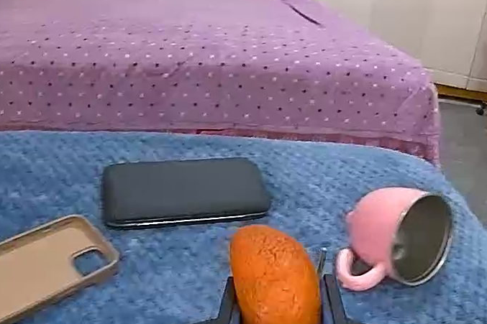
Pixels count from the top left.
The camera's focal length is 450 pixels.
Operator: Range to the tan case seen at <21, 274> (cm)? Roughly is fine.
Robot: 29 centimetres
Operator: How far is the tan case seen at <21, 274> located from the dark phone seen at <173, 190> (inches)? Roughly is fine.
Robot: 6 inches
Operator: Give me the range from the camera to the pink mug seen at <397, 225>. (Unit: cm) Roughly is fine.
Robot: 33 centimetres
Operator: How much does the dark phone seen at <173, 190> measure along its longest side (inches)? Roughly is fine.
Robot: 6 inches
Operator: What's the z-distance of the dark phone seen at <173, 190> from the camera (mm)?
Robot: 404 millimetres
